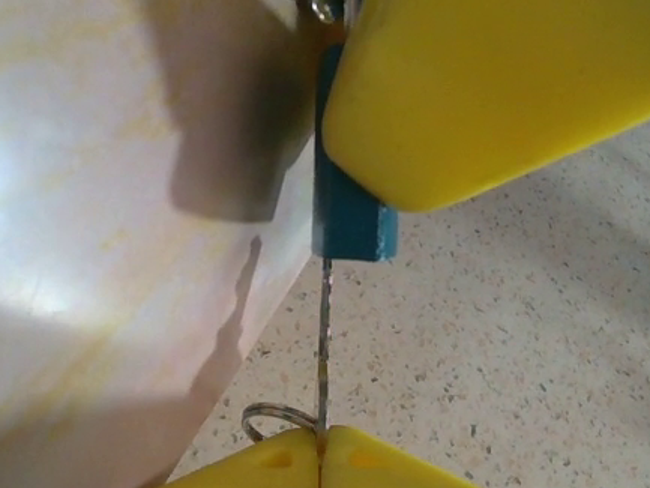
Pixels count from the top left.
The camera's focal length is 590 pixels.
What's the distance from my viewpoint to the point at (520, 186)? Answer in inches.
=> 13.1
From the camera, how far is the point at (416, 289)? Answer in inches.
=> 10.0
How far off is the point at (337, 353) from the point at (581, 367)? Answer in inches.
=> 5.2
